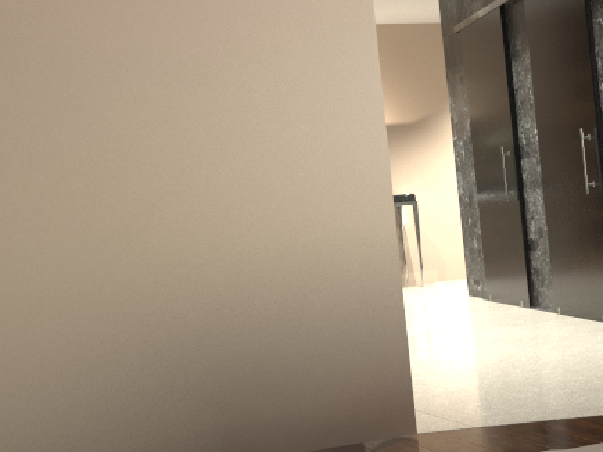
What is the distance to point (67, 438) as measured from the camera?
3972 millimetres

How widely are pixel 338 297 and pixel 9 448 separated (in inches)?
41.9

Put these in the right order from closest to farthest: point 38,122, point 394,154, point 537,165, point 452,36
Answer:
point 38,122 < point 537,165 < point 452,36 < point 394,154

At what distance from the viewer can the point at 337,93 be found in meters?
4.08

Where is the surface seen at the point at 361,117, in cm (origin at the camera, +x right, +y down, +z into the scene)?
(19, -36, 408)

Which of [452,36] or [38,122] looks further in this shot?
[452,36]

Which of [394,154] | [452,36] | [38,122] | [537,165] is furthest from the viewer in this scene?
[394,154]

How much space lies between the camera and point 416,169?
11.7 metres

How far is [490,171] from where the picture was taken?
856 cm

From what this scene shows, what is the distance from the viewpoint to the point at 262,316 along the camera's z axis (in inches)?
159

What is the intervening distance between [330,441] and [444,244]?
7855 mm

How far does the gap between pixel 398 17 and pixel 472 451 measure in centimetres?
810

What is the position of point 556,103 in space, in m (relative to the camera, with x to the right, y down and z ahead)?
(1.47, -0.72, 7.04)

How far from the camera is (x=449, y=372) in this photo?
545 cm

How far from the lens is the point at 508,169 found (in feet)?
26.7

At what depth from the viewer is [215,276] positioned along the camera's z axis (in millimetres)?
4027

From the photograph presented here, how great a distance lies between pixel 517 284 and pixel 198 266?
14.8 ft

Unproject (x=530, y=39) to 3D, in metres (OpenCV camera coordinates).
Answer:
(1.38, -1.15, 7.39)

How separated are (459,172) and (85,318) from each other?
592 centimetres

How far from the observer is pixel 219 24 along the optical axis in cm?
403

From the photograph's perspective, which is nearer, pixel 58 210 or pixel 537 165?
pixel 58 210

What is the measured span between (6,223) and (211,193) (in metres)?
0.59

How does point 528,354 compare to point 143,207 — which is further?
point 528,354
